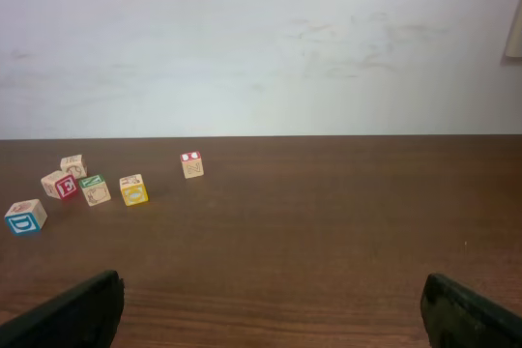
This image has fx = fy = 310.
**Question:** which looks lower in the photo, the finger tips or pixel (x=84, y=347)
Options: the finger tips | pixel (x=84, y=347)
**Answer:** pixel (x=84, y=347)

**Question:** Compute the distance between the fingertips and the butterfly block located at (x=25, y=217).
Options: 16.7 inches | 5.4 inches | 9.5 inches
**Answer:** 16.7 inches

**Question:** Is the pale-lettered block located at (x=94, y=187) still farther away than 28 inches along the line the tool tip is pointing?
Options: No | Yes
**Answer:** No

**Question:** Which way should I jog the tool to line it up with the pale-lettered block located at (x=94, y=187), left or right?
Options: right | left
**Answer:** left

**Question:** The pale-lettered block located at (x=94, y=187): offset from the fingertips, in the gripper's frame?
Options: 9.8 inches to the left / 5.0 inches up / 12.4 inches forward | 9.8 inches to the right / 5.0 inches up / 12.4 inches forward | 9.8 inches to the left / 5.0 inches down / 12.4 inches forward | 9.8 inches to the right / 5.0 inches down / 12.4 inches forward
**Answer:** 9.8 inches to the left / 5.0 inches down / 12.4 inches forward

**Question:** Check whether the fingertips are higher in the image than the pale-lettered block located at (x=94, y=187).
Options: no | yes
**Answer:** no

